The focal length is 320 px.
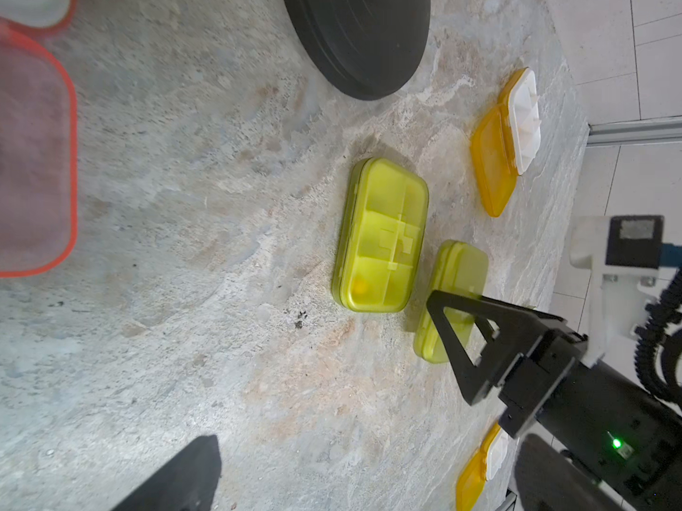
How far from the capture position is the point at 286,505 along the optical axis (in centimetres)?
21.5

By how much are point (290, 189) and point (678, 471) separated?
0.810 ft

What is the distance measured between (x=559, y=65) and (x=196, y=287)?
0.510 metres

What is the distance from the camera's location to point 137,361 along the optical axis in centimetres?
14.6

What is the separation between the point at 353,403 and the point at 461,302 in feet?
0.359

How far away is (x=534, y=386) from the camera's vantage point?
0.188 m

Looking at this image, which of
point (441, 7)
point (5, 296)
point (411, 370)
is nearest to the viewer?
point (5, 296)

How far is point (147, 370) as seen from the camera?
14.9 centimetres

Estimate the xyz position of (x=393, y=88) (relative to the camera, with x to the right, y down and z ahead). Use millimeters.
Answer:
(34, -99, 203)

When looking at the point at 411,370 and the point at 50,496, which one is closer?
the point at 50,496

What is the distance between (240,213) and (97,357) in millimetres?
81

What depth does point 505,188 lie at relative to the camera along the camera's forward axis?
33.5 cm

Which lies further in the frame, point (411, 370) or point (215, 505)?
point (411, 370)

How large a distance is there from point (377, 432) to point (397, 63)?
0.263m

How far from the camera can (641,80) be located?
0.448 metres

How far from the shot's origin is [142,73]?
133mm

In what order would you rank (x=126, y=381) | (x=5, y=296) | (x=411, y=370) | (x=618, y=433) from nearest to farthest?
(x=5, y=296) < (x=126, y=381) < (x=618, y=433) < (x=411, y=370)

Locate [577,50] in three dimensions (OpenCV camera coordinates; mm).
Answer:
(336, -272, 432)

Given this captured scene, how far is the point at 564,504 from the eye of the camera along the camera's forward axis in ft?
0.223

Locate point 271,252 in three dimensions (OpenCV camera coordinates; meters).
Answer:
(-0.038, -0.001, 0.180)

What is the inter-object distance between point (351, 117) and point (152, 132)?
0.362ft

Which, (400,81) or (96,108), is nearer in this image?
(96,108)

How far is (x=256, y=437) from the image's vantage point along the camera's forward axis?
19.1 centimetres
